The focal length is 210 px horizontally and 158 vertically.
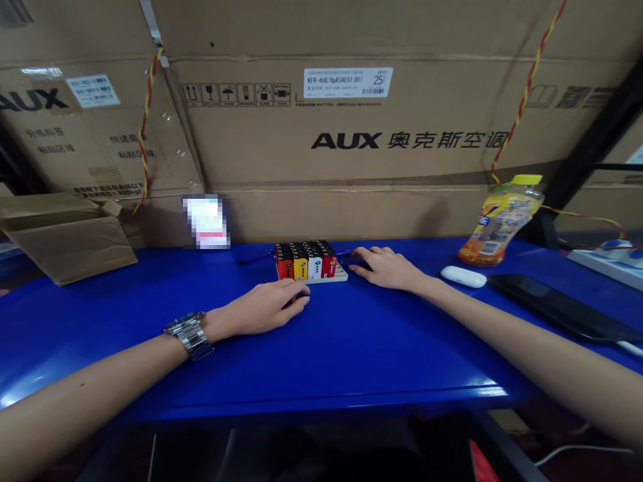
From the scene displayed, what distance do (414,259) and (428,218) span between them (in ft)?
0.553

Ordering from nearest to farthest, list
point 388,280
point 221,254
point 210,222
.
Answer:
point 388,280, point 210,222, point 221,254

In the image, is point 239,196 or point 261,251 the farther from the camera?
point 261,251

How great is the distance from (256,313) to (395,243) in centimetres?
43.5

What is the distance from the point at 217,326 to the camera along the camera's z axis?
8.68 inches

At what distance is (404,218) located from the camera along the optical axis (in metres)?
0.556

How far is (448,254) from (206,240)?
0.563 metres

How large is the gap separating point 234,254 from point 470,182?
587mm

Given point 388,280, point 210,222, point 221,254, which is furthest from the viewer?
point 221,254

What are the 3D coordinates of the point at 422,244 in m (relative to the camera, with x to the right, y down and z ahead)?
(0.246, 0.011, 0.570)

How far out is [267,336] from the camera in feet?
0.799

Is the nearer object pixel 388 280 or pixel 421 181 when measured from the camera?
pixel 388 280

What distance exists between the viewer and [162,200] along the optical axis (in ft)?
1.307

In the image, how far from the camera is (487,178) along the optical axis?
0.530 meters

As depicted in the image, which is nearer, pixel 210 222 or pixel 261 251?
pixel 210 222

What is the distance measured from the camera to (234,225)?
48.2 centimetres

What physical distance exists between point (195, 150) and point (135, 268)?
34.8cm

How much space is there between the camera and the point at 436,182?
20.08 inches

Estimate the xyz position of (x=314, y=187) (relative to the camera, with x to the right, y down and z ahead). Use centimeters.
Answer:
(-1.8, -15.7, 46.1)

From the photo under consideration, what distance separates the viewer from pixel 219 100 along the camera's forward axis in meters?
0.332

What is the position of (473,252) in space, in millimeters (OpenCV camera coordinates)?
(290, 30, 461)

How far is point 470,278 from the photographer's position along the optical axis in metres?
0.393

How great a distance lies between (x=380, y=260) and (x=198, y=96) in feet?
1.588
